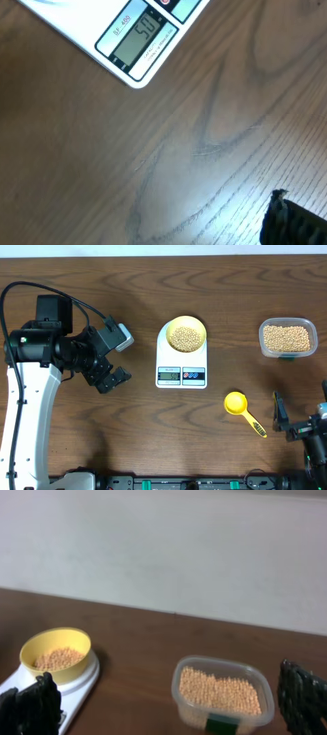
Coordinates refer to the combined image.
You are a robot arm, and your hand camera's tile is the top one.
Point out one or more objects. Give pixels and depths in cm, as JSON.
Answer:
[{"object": "LCD", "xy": [139, 37], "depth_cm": 30.5}]

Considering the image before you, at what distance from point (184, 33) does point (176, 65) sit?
0.113 ft

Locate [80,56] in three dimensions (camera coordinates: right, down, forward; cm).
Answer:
(-8.2, -6.5, 31.0)

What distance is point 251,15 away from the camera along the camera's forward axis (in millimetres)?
352

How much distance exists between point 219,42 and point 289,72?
8.0 centimetres

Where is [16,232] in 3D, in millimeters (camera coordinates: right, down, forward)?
(-137, 103, 291)

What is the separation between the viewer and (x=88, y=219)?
0.307m

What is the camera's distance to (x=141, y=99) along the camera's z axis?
1.058 feet

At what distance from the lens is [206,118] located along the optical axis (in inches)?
13.27

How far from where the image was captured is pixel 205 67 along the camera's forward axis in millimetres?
339

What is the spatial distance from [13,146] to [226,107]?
214 mm

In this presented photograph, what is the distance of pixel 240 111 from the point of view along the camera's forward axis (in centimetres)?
34.5

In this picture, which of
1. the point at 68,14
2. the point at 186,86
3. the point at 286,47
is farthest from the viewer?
the point at 286,47

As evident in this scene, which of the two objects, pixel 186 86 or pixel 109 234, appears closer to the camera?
pixel 109 234

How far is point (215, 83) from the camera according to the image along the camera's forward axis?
34.0cm

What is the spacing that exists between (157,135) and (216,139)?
0.060 metres

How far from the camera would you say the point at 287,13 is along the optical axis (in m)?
0.361
